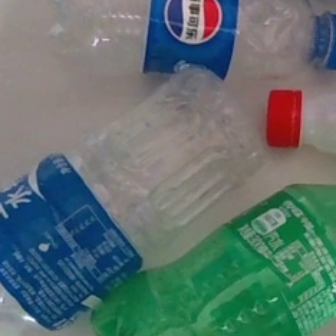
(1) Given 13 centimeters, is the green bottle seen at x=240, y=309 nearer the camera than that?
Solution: no
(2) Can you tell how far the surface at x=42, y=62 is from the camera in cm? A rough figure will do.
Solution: 31 centimeters
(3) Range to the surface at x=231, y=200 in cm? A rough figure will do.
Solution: 29 centimeters
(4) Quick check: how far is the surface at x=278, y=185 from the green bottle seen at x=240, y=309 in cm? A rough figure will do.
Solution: 9 centimeters
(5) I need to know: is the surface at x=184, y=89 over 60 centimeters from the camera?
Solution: no
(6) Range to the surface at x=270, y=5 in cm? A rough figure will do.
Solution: 27 centimeters
